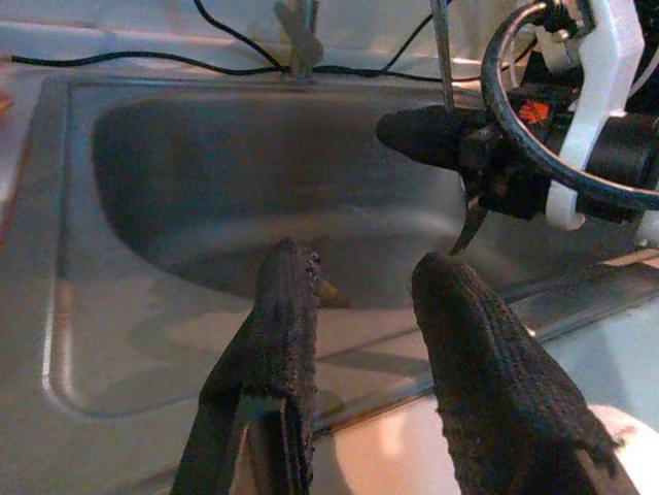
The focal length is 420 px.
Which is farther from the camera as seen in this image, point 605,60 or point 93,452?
point 605,60

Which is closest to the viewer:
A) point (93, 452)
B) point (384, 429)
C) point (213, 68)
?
point (93, 452)

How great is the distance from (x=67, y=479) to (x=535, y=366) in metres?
0.095

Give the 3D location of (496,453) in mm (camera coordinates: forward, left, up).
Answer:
(62, -24, -29)

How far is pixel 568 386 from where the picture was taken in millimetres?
63

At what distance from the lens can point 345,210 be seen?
1.777 ft

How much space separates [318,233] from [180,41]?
10.21 inches

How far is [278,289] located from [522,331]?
4.4 cm

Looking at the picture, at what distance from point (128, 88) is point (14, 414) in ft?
1.086

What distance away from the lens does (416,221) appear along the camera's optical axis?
57.3 centimetres

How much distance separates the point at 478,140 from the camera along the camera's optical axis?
0.613ft

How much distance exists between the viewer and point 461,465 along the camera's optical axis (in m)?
0.071

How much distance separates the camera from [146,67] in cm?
40.1

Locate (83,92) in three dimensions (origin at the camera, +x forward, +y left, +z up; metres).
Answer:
(0.325, 0.198, 0.130)

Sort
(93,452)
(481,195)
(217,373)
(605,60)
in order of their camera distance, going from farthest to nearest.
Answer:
(481,195) → (605,60) → (93,452) → (217,373)

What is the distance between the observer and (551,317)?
0.173 m

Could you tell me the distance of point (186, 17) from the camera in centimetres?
42.9

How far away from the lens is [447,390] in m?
0.078

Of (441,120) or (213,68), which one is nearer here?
(441,120)

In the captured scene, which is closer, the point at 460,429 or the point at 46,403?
the point at 460,429

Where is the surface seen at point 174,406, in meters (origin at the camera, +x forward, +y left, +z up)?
(0.103, 0.040, -0.037)

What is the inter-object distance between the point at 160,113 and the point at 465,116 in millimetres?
283

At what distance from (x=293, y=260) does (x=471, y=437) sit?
1.89 inches
